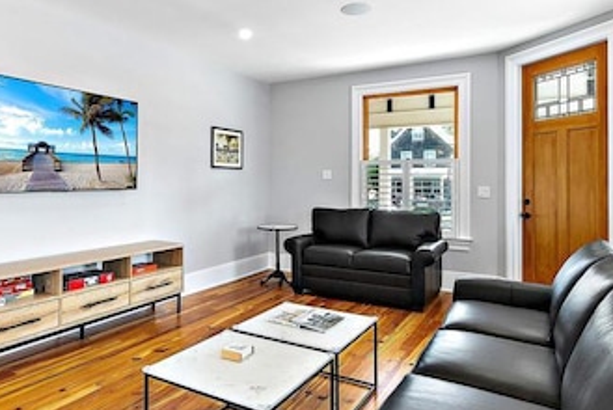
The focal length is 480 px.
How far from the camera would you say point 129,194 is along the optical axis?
4177 millimetres

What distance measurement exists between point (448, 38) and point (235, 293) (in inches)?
129

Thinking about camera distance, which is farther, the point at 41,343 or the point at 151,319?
the point at 151,319

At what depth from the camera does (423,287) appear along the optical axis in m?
4.57

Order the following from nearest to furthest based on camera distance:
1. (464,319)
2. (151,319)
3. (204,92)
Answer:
(464,319) → (151,319) → (204,92)

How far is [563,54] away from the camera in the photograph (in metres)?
4.65

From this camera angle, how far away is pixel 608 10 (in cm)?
403

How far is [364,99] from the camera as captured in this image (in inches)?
234

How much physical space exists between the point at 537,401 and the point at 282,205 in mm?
4703

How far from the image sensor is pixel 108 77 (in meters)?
3.89

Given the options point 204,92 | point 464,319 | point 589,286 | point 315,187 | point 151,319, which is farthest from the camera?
point 315,187

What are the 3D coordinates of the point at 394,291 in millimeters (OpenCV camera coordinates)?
(772, 798, 4631)

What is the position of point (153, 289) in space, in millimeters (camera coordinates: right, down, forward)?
(-1329, 724, 3964)

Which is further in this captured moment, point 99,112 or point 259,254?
point 259,254

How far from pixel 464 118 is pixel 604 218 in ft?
5.36

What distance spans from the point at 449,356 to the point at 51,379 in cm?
226

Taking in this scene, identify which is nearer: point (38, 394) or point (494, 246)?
point (38, 394)

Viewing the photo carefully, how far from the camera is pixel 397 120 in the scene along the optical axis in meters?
5.84

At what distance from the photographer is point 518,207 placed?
506 cm

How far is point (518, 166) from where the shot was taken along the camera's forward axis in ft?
16.6

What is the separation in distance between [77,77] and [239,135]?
7.76 ft

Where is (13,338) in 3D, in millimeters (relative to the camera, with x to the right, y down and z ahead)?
(-1832, 832, 2777)

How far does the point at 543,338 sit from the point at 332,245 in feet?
9.36
